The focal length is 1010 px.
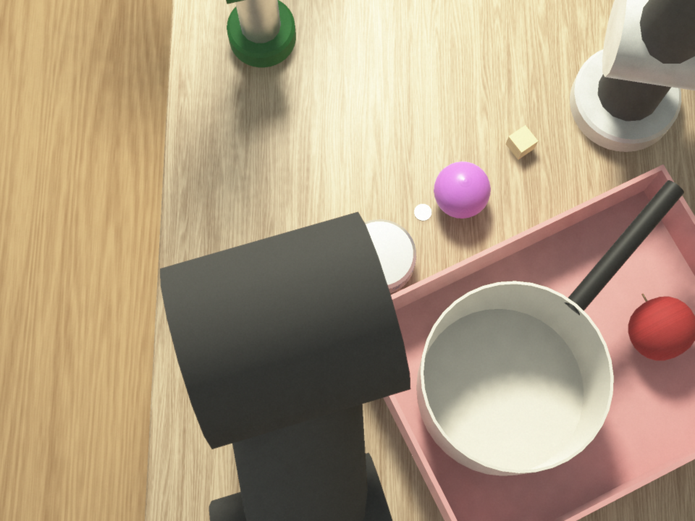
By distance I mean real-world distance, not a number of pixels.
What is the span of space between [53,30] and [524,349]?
54.05 inches

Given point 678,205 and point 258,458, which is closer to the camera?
point 258,458

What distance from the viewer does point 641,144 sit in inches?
47.58

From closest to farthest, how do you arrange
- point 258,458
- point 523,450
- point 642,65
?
point 258,458, point 642,65, point 523,450

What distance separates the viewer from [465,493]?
1.124 meters

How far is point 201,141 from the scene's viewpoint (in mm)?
1237

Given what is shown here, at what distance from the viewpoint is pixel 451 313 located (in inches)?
43.24

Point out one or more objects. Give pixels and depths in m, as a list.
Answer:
- ball (462, 189): 1.152 m
- coin (423, 212): 1.211 m

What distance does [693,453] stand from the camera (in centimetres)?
107.0

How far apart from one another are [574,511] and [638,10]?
0.537m

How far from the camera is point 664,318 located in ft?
3.611

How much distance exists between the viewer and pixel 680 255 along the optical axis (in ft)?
3.922

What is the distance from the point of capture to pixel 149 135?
80.21 inches

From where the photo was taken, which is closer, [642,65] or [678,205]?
[642,65]

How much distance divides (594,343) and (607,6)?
0.467 meters

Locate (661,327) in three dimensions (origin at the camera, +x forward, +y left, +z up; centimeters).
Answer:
(110.0, -34.3, -7.3)

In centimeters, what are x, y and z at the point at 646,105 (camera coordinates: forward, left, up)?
(116.2, -34.5, 17.9)

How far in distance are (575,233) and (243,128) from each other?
0.424 meters
